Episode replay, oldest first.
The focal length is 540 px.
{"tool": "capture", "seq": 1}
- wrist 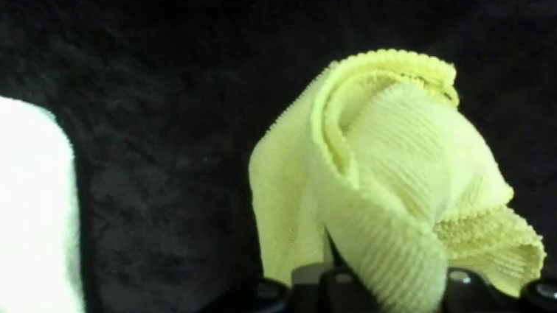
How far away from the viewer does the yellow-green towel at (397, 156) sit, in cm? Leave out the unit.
14.4
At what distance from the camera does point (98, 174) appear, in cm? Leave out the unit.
23.1
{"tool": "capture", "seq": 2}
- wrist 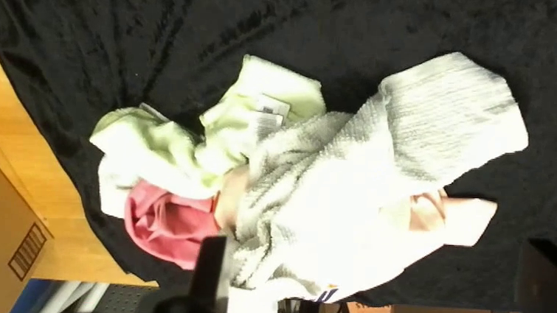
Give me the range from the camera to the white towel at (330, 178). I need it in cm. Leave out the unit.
46.0
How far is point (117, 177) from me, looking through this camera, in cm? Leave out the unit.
60.2
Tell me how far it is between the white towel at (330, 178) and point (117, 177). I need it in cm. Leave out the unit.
26.4
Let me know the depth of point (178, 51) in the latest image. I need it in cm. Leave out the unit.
54.5
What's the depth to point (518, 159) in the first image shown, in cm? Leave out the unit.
23.8
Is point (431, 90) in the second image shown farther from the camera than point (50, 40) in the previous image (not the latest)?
Yes.
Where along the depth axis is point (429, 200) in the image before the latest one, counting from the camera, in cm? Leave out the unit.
13.9
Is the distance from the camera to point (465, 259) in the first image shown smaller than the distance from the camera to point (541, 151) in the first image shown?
Yes.
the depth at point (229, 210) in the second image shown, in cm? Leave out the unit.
52.9
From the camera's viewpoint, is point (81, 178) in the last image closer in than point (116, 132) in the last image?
No.
